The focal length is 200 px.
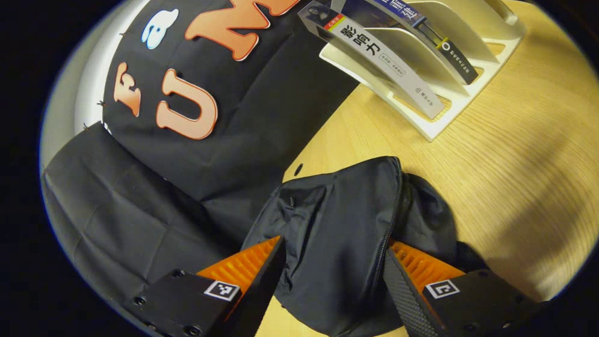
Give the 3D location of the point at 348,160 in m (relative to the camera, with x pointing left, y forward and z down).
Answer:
(-0.100, 0.382, -0.017)

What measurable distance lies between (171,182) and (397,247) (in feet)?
3.752

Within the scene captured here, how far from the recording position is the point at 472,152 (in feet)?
0.447

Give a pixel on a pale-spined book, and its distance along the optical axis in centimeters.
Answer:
(387, 65), 17.8 centimeters

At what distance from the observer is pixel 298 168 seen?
2.405ft

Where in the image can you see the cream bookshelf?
[471, 23]

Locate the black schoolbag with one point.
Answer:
(333,233)

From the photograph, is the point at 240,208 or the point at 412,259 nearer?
the point at 412,259

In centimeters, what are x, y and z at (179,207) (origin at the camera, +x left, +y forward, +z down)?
(63.6, 85.2, 23.1)

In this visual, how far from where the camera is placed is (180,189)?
0.958 m

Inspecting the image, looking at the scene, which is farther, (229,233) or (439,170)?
(229,233)

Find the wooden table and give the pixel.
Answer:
(545,155)

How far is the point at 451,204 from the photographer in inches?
5.40

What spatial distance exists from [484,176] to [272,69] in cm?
65.8

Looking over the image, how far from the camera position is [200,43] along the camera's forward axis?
46.2cm

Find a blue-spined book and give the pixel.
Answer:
(405, 14)

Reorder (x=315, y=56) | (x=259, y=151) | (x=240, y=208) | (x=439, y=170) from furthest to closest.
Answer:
(x=240, y=208), (x=259, y=151), (x=315, y=56), (x=439, y=170)

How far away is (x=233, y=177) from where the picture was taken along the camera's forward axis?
3.032 ft

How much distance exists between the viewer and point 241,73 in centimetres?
57.3

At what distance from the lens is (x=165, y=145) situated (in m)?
0.775

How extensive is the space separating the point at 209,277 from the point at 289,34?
2.211 ft

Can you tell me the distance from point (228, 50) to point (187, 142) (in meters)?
0.489
